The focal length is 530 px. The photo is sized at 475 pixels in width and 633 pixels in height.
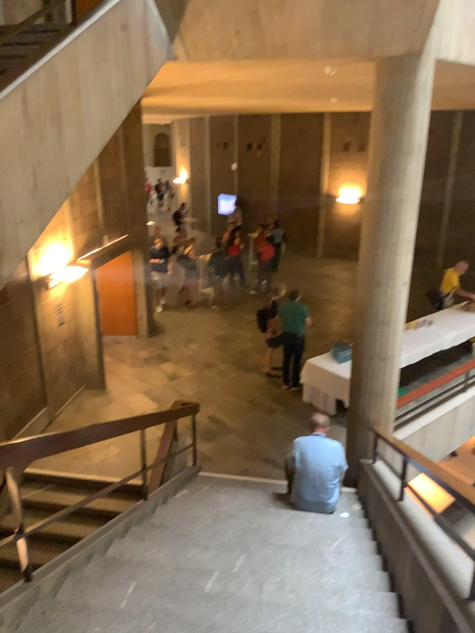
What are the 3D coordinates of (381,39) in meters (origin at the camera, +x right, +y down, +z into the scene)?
(1.22, -2.27, 4.43)

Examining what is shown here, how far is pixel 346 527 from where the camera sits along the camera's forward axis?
4.22 metres

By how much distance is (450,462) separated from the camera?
8.71 feet

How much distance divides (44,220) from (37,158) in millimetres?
337

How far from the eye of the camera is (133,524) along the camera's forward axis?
3896 millimetres

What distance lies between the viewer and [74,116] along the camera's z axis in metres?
3.18

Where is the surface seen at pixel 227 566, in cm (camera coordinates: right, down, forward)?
(-6, 160, 328)

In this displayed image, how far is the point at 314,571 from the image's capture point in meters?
3.29

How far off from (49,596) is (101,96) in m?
3.02

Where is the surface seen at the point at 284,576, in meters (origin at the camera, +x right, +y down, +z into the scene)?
(0.29, 1.61, 3.18)

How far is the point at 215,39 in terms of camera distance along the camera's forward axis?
4832 mm

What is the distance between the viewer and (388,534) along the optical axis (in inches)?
141

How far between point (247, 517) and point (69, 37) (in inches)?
146

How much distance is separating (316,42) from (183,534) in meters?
4.22

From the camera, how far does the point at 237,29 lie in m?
4.67

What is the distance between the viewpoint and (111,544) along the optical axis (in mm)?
3434

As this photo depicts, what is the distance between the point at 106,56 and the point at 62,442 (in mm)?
2526
